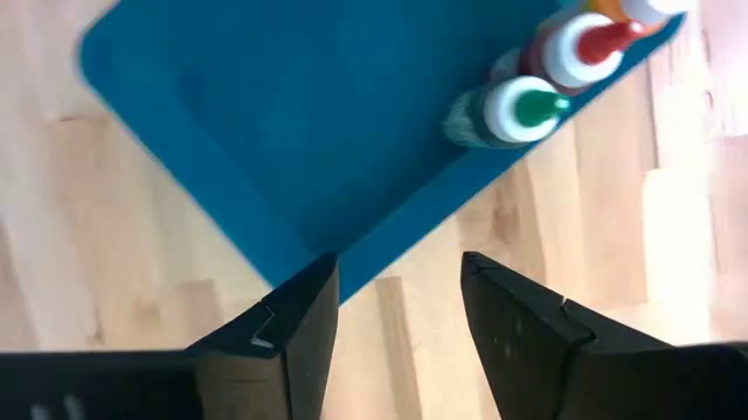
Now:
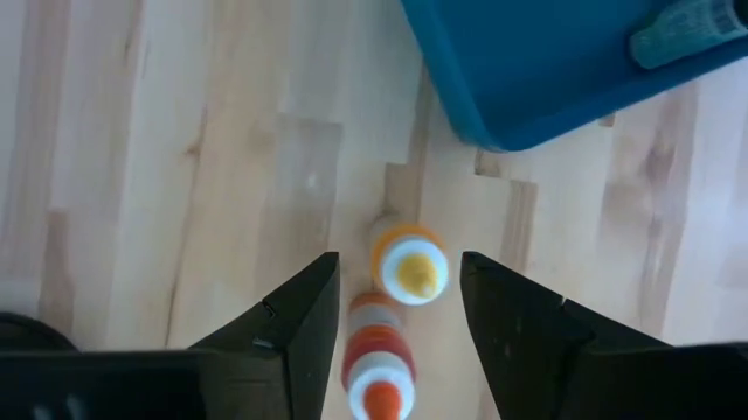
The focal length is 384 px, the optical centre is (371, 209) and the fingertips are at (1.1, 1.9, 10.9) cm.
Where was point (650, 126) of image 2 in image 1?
[489, 193]
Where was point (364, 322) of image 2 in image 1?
out of view
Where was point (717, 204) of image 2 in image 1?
[571, 242]
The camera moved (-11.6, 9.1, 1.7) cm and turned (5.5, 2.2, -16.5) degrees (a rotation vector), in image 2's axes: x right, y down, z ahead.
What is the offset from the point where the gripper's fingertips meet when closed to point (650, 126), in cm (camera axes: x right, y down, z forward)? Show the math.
Same point in image 1: (489, 193)
Lens distortion: small
With the camera's turn undone = (489, 193) rotated by (-5.5, -2.2, 16.5) degrees = (468, 261)
Shift in x = 468 - 650 = -182 px
Pixels from centre = 468 - 371 = 97 px
Depth = (focal length * move right - pixels from centre * move ahead) / shift = (384 * (-11.6) - 97 * 1.7) / (-182) = (-4454.4 - 164.9) / (-182) = -4619.3 / (-182) = 25.4 cm
Right of the camera: about 18.7 cm
Down from the camera: about -5.5 cm
Offset = (right, down, depth) - fingertips = (18.7, -5.5, 25.4) - (1.1, 1.9, 10.9) = (17.6, -7.4, 14.5) cm
Would the fingertips close on that exact spot? no
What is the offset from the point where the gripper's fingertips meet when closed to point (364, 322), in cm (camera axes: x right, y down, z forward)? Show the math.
Same point in image 1: out of view, so can't triangulate
Estimated depth: about 19.9 cm
Right of the camera = (x - centre x) * depth / focal length = (364 - 371) * 19.9 / 384 = -0.4 cm
Down from the camera = (y - centre y) * depth / focal length = (322 - 209) * 19.9 / 384 = 5.9 cm
Offset = (right, down, depth) - fingertips = (-0.4, 5.9, 19.9) - (1.1, 1.9, 10.9) = (-1.5, 4.0, 9.0) cm
Would the fingertips close on that exact spot? no
